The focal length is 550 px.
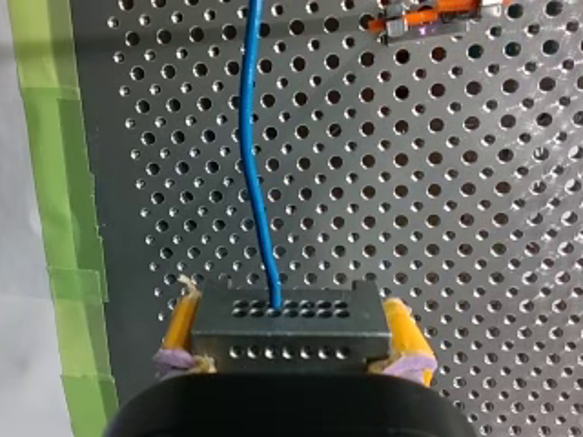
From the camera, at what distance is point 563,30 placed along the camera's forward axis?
307mm

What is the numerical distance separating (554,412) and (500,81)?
0.23 metres

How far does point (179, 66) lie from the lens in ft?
1.11

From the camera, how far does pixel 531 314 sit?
1.192 ft

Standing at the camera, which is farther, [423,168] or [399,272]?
[399,272]

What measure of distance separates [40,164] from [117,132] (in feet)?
0.20

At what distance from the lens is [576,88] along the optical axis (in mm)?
316

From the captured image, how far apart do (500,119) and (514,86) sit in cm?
2.0

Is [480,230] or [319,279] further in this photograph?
[319,279]

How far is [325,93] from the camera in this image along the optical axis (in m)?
0.33

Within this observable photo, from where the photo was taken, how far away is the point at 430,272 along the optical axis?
363mm

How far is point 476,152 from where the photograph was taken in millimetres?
334

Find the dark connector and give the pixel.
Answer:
(288, 334)

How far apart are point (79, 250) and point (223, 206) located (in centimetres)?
11.3

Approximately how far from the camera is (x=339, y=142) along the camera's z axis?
342 mm

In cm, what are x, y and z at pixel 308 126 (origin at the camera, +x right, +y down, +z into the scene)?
(1.1, -5.7, 34.1)

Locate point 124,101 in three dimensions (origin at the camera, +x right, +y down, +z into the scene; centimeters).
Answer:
(-10.6, -7.5, 35.0)

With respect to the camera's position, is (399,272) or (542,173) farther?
(399,272)
